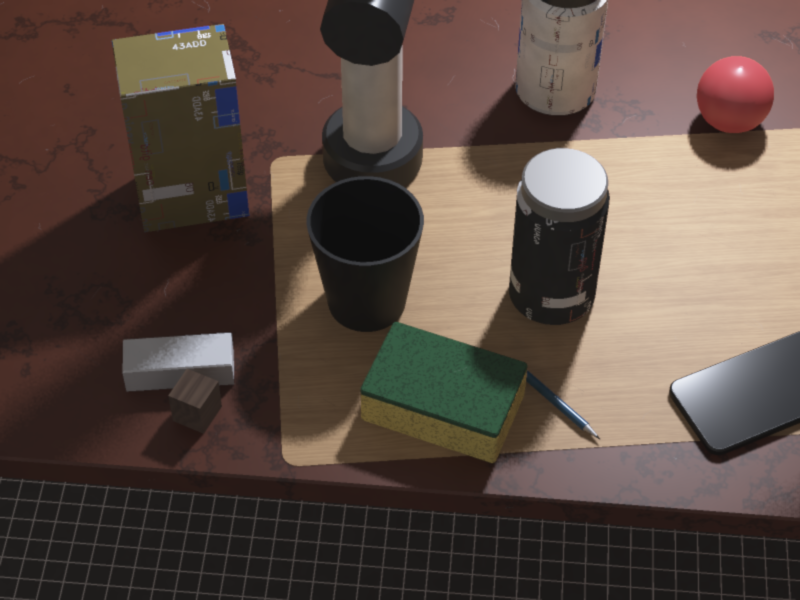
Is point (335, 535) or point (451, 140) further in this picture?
point (335, 535)

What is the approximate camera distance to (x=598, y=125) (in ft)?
4.97

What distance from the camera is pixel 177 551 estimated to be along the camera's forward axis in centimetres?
203.9

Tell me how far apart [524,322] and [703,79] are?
0.938ft

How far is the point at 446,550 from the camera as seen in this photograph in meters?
2.04

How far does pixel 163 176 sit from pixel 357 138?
0.550 feet

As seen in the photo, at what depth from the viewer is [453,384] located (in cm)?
128.9

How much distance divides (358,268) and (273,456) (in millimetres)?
158

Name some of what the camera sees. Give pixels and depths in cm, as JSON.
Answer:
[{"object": "ball", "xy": [735, 94], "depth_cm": 145.8}, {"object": "pen", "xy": [559, 404], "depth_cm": 131.9}]

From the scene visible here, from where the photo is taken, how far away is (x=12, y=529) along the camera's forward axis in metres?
2.06

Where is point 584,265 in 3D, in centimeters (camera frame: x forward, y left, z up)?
(131.7, -14.3, 2.7)

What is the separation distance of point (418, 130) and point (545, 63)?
4.90 inches

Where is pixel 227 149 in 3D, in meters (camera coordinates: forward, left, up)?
(1.378, 0.140, 0.122)

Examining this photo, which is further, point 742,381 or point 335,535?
point 335,535

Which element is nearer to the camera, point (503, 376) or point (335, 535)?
point (503, 376)

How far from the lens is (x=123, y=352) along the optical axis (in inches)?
52.18

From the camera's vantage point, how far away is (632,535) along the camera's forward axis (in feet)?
6.74

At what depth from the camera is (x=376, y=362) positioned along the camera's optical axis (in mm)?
1302
